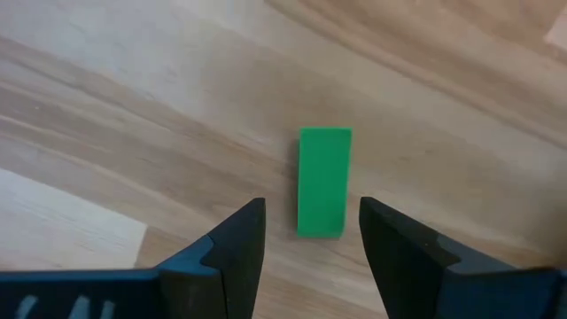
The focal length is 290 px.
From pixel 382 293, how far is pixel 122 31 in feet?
0.419

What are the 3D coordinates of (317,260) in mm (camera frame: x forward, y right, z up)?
(128, 13, -45)

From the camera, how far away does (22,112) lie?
0.113 meters

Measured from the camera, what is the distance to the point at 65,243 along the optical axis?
0.127 meters

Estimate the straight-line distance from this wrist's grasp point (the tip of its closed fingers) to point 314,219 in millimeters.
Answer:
5

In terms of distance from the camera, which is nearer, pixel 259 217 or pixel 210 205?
pixel 259 217

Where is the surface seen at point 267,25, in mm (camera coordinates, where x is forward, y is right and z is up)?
(104, -8, 49)

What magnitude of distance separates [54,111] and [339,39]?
11.5 cm

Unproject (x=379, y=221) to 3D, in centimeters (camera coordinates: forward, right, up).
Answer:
(8.7, 2.7, -1.9)

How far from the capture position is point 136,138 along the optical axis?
115 millimetres

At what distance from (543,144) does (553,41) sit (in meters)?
0.039

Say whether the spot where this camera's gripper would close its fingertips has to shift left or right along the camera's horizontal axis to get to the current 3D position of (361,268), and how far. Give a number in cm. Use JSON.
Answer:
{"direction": "right", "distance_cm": 2.2}

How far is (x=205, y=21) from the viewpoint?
0.104 meters

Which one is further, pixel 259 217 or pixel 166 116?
pixel 166 116

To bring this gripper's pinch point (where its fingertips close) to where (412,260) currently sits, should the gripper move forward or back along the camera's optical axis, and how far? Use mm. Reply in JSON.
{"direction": "back", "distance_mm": 39}

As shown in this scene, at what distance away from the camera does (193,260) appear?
6.2 cm

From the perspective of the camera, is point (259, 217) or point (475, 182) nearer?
point (259, 217)

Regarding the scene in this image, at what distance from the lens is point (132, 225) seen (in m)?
0.125

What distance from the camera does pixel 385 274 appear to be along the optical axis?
8.5 centimetres

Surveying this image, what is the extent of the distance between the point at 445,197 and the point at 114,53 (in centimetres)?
14.3

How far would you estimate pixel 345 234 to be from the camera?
0.125 meters

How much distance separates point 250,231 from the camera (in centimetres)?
7.9

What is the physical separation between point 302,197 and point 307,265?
1.54 inches

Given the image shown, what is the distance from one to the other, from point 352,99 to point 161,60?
0.242ft

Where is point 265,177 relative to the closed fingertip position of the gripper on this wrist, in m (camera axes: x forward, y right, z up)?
(0.010, -0.020, 0.011)
